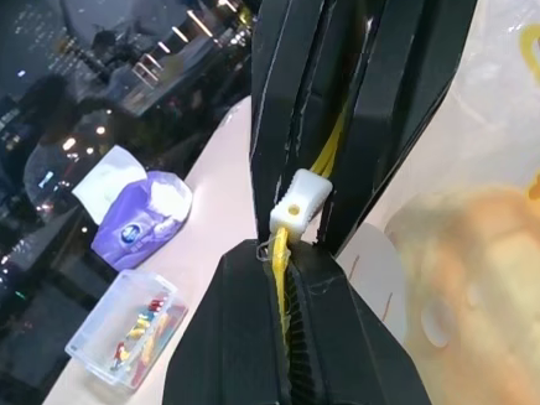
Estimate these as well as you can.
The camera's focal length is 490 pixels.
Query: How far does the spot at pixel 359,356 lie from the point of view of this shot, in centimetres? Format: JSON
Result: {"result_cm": 6.6}
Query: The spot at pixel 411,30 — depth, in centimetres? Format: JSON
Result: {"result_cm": 9.1}
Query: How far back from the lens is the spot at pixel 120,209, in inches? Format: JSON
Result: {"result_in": 24.1}
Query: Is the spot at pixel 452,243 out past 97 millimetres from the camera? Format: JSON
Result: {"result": true}
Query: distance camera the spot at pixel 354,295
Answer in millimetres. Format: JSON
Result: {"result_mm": 77}
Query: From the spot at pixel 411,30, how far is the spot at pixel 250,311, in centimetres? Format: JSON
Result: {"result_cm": 5.8}
